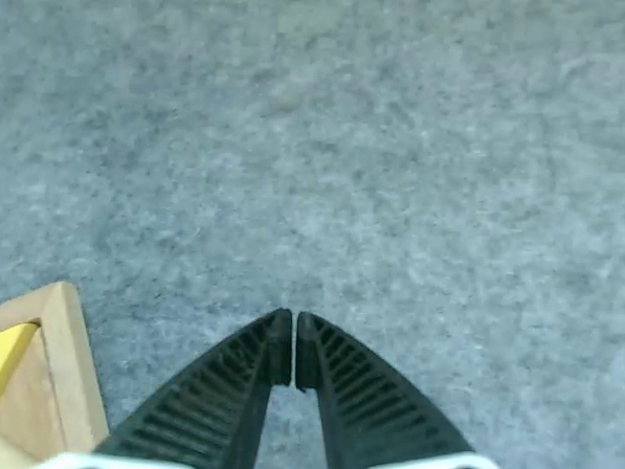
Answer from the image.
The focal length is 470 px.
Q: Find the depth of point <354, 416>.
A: 8.8 centimetres
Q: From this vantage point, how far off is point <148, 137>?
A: 17.6 centimetres
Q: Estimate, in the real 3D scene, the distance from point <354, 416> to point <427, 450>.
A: 1.5 centimetres
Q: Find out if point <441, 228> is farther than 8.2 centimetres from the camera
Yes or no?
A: yes
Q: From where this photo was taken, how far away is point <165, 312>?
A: 16.0 centimetres
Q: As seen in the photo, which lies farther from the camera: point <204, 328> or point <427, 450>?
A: point <204, 328>
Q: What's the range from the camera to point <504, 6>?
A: 16.4 centimetres
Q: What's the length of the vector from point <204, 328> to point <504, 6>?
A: 15.1 centimetres
